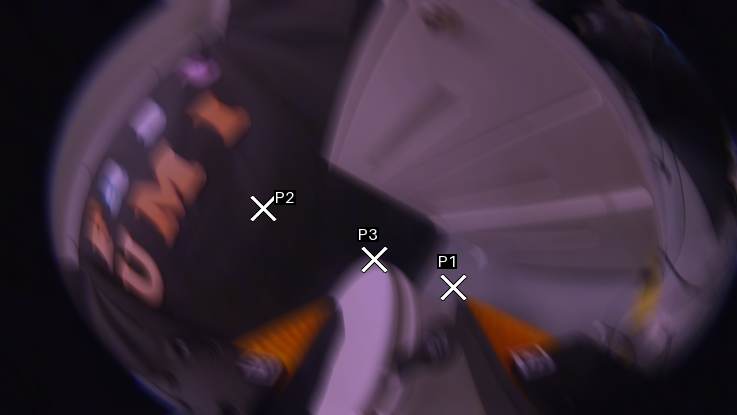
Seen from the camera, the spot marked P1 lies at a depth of 68.1 cm.
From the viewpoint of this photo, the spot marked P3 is 105.6 cm away.
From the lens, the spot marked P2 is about 91.9 cm away.
